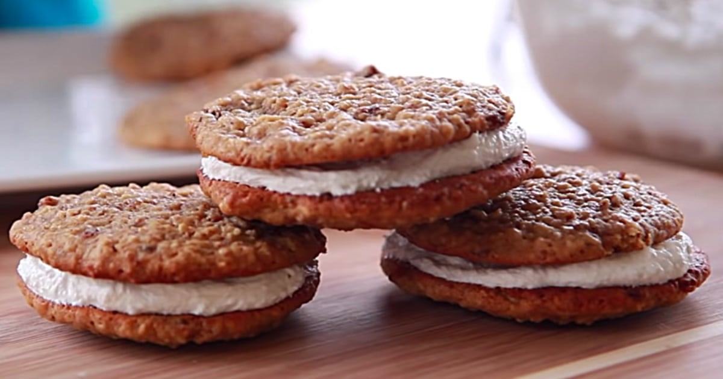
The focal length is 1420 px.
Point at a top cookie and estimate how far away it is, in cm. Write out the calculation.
Location: (342, 119)
Edge pixels: (191, 130), (513, 107)
Span in the image = √((513 - 191)² + (130 - 107)²) = 323 px
Real span ≈ 7.3 cm
Depth = focal length × real span / span in the image = 1420 × 7.3 / 323 = 32.1 cm
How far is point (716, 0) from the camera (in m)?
0.47
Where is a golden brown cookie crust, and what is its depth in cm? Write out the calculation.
Location: (372, 200)
Edge pixels: (221, 209), (531, 172)
Span in the image = √((531 - 221)² + (209 - 172)²) = 312 px
Real span ≈ 6.9 cm
Depth = focal length × real span / span in the image = 1420 × 6.9 / 312 = 31.4 cm
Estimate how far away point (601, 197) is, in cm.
34.4
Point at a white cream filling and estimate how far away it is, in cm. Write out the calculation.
Location: (380, 170)
Edge pixels: (206, 176), (522, 150)
Span in the image = √((522 - 206)² + (176 - 150)²) = 317 px
Real span ≈ 7.0 cm
Depth = focal length × real span / span in the image = 1420 × 7.0 / 317 = 31.4 cm
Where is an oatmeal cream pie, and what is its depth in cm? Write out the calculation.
Location: (359, 150)
Edge pixels: (200, 150), (524, 144)
Span in the image = √((524 - 200)² + (150 - 144)²) = 324 px
Real span ≈ 7.2 cm
Depth = focal length × real span / span in the image = 1420 × 7.2 / 324 = 31.6 cm
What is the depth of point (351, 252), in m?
0.39
